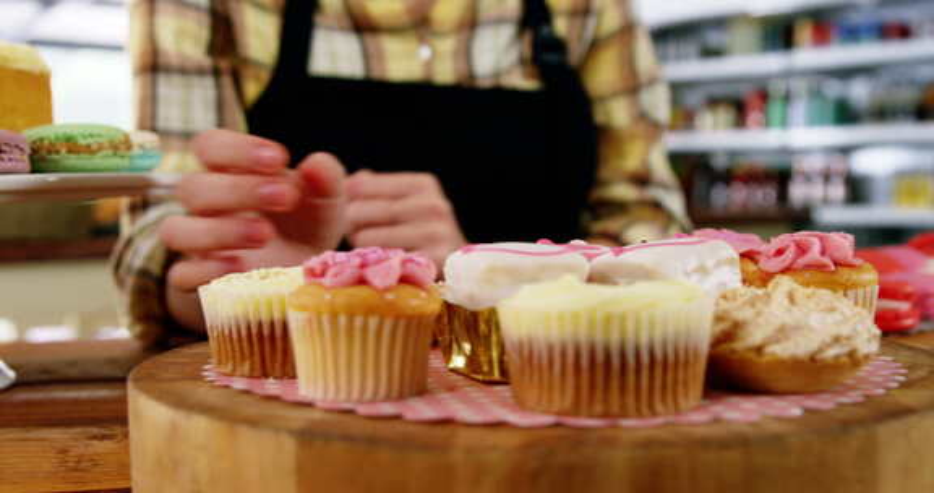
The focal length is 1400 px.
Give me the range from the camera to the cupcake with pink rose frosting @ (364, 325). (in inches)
I'd estimate 19.9 inches.
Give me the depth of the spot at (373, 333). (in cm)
About 50.7 centimetres from the camera.
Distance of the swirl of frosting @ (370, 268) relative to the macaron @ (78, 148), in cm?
My estimate is 22.0 centimetres.
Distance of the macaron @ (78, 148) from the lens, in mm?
The camera is 660 millimetres from the macaron @ (78, 148).
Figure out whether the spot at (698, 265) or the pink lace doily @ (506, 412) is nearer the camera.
Looks like the pink lace doily @ (506, 412).
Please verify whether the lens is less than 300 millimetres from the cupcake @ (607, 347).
no
